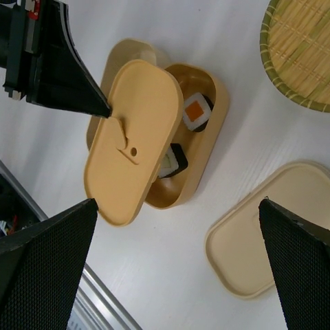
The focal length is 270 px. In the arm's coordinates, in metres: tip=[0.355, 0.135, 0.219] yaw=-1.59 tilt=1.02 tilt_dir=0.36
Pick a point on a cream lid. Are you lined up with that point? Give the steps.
Cream lid: pixel (312, 200)
Where the gripper would land if lowered vertically: (263, 190)
Gap right in the image ~ 0.054 m
Gap up in the image ~ -0.009 m
Image right, in the arm's axes = (cos(yaw), sin(yaw)) = (cos(-1.59), sin(-1.59)) = (-0.019, -1.000)
Image up, in the arm's axes = (-sin(yaw), cos(yaw)) = (1.000, -0.019)
Move = gap right * image right + gap up * image up = 0.054 * (-0.019, -1.000) + (-0.009) * (1.000, -0.019) = (-0.010, -0.054) m
Goal = tip + move = (0.355, 0.135) + (-0.010, -0.054) = (0.345, 0.081) m
Length of the move = sqrt((-0.010)**2 + (-0.054)**2) = 0.055 m
Lined up (within 0.02 m)? 0.055 >= 0.02, so no
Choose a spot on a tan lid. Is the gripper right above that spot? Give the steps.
Tan lid: pixel (132, 157)
Where the gripper would land if lowered vertically: (263, 190)
Gap right in the image ~ -0.122 m
Gap up in the image ~ 0.037 m
Image right, in the arm's axes = (cos(yaw), sin(yaw)) = (cos(-1.59), sin(-1.59)) = (-0.019, -1.000)
Image up, in the arm's axes = (-sin(yaw), cos(yaw)) = (1.000, -0.019)
Move = gap right * image right + gap up * image up = -0.122 * (-0.019, -1.000) + 0.037 * (1.000, -0.019) = (0.039, 0.121) m
Goal = tip + move = (0.355, 0.135) + (0.039, 0.121) = (0.394, 0.256) m
Length of the move = sqrt(0.039**2 + 0.121**2) = 0.127 m
Lined up (within 0.02 m)? 0.127 >= 0.02, so no
